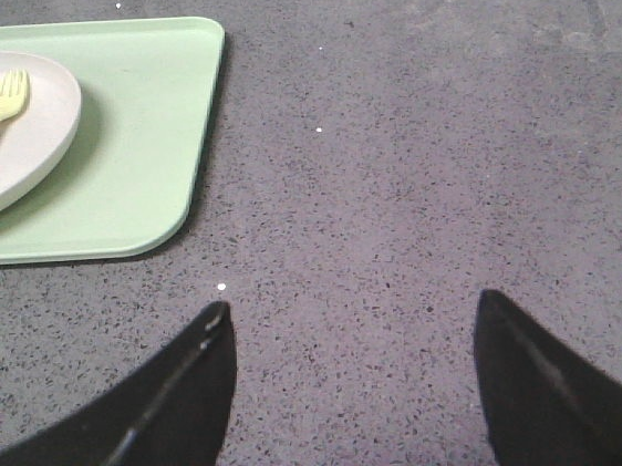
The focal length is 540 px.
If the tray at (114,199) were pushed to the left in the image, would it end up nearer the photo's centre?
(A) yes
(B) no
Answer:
B
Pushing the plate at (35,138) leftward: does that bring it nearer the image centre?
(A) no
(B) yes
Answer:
A
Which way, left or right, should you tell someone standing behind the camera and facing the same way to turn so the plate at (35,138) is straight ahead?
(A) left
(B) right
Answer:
A
